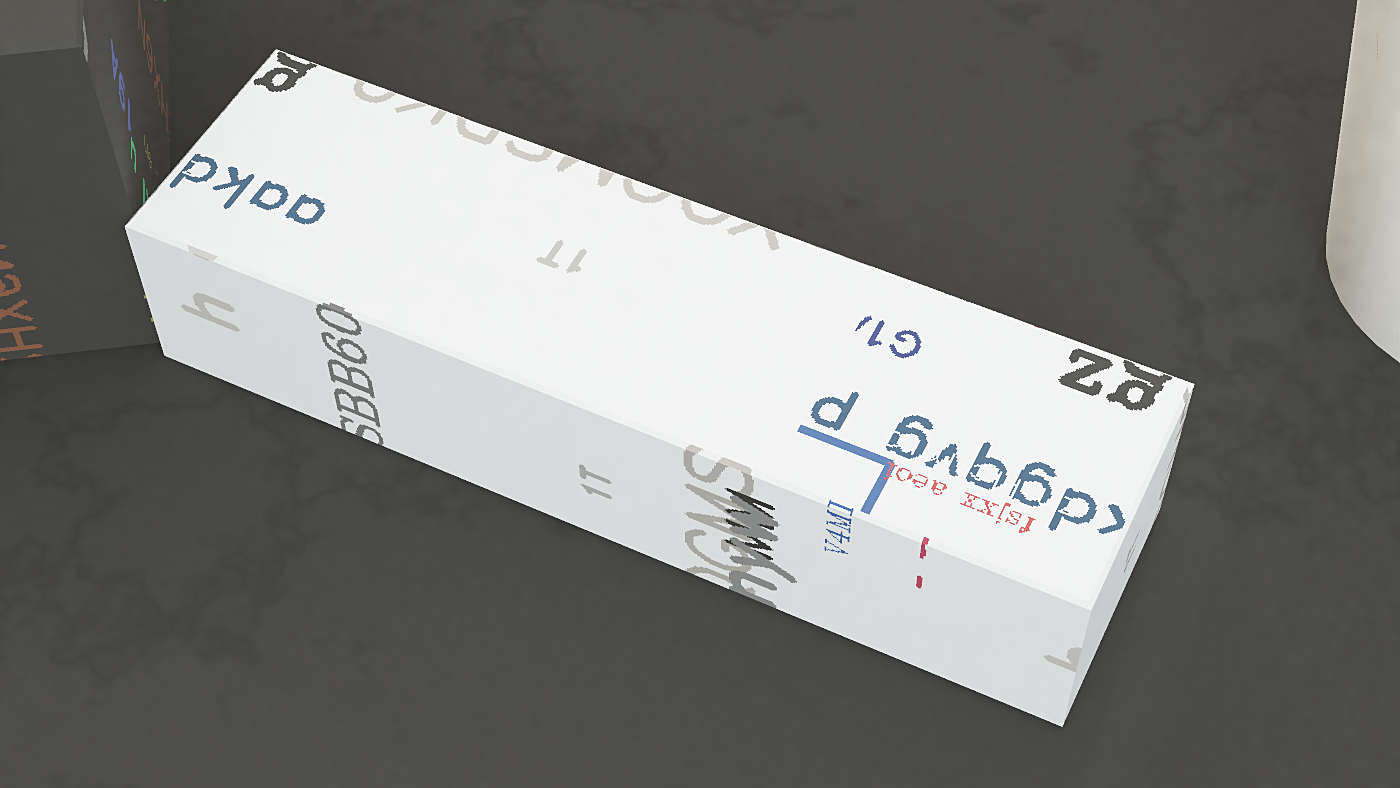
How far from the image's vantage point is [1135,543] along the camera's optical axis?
37.8 centimetres

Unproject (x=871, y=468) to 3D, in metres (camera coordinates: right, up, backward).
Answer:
(0.027, -0.012, -0.361)

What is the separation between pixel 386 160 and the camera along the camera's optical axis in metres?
0.40

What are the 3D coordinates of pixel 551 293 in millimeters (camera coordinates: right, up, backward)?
(-25, 17, -383)

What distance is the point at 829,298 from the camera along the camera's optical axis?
15.05 inches

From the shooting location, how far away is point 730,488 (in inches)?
14.46

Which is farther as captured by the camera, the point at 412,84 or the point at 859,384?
the point at 412,84

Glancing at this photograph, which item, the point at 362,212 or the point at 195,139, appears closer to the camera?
the point at 362,212

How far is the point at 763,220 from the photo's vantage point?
443 mm

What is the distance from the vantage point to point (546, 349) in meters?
0.38

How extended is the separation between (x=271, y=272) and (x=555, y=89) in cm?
9.8

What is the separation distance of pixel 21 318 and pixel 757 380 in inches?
5.45

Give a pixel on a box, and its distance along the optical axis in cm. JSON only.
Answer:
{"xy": [667, 376], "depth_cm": 37.3}

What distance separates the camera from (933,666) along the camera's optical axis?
0.38 metres

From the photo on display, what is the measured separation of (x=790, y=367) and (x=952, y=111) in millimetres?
107

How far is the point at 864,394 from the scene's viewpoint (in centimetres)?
37.0

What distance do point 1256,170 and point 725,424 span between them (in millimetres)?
143

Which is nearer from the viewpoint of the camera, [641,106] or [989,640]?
[989,640]
